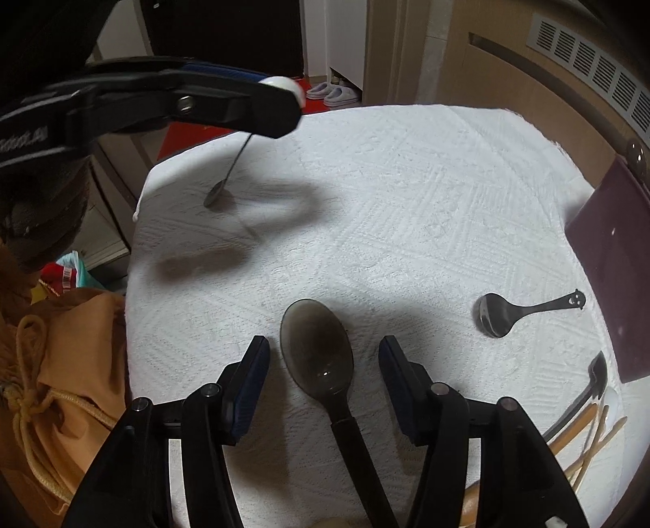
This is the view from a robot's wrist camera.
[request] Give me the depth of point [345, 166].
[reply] Around 18.1 cm.
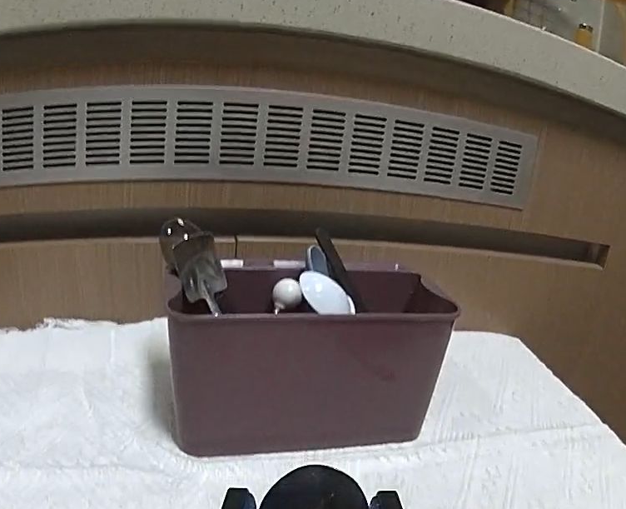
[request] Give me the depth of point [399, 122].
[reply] Around 44.2 cm.
